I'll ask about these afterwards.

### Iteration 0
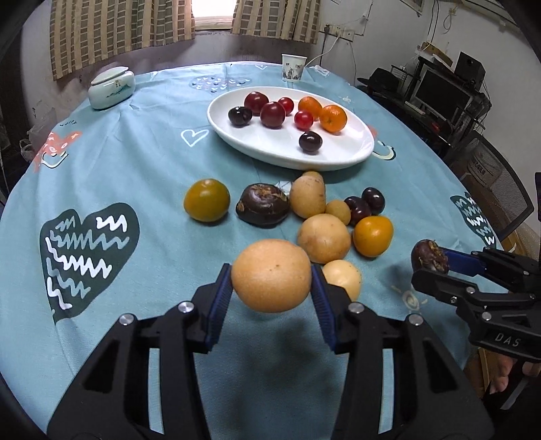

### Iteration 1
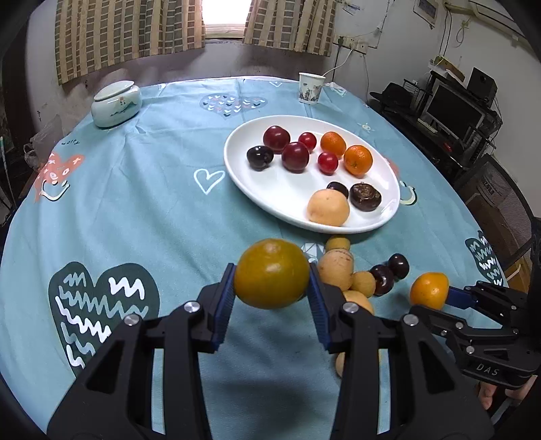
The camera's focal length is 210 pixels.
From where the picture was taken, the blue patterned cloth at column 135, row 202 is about 22.1cm away.
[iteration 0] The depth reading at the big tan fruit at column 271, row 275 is 9.9cm.
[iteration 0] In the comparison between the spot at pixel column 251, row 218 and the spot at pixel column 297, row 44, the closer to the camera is the spot at pixel column 251, row 218.
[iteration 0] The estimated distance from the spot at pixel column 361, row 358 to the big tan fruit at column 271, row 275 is 5.9cm.
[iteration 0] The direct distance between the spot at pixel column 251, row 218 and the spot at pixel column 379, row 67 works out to 158.9cm.
